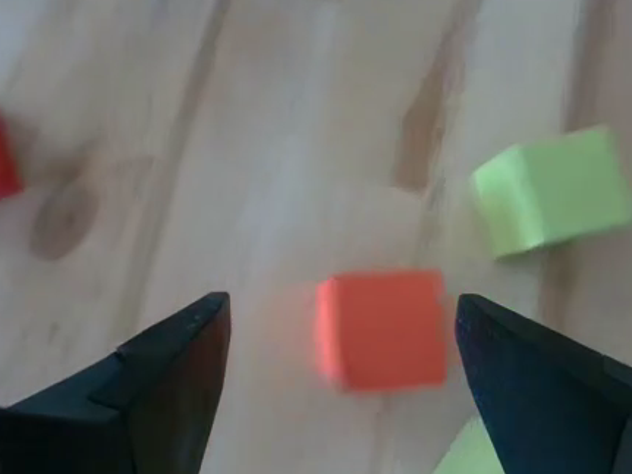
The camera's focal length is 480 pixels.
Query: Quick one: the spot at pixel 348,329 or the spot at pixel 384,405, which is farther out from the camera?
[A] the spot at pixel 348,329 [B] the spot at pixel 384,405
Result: B
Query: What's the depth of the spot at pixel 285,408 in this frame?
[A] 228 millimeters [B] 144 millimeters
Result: B
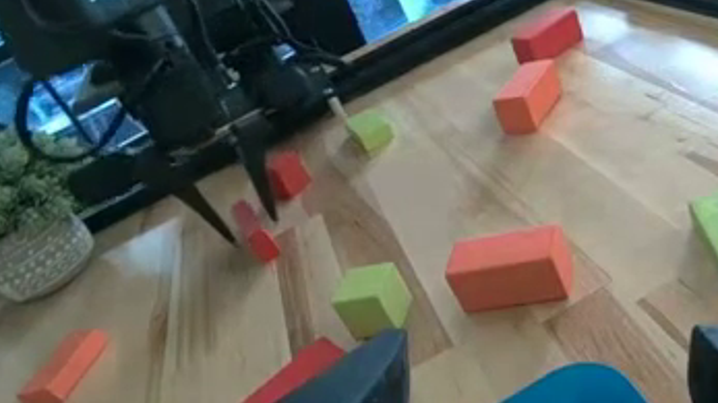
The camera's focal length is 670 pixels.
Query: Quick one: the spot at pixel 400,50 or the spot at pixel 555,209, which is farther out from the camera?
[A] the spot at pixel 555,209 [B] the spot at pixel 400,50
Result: B
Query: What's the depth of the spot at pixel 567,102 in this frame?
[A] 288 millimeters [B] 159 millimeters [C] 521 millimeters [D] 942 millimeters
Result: C
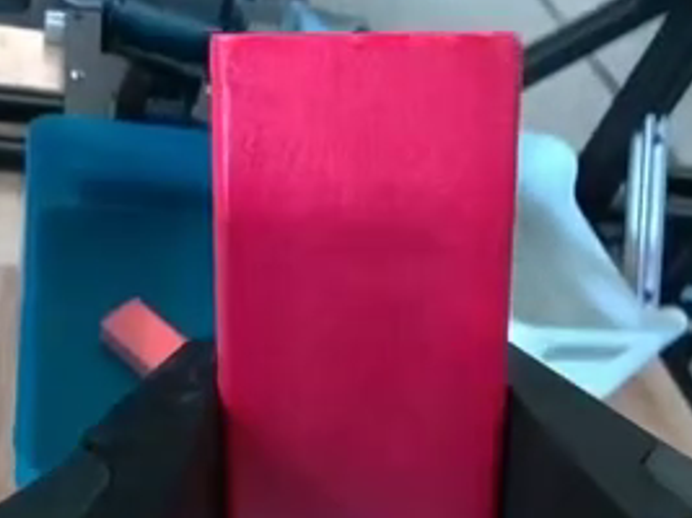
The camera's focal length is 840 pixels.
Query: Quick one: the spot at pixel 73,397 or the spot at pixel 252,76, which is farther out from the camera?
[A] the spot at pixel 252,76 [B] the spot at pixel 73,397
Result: B
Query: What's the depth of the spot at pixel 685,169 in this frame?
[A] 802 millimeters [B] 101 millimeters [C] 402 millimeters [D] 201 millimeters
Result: A
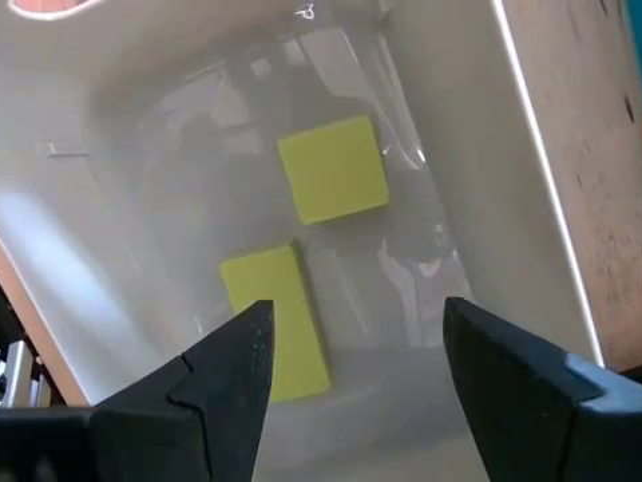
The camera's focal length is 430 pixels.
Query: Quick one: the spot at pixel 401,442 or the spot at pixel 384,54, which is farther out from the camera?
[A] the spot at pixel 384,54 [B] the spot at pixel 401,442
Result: B
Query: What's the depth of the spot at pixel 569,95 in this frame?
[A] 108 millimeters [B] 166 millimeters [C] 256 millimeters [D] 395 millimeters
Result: B
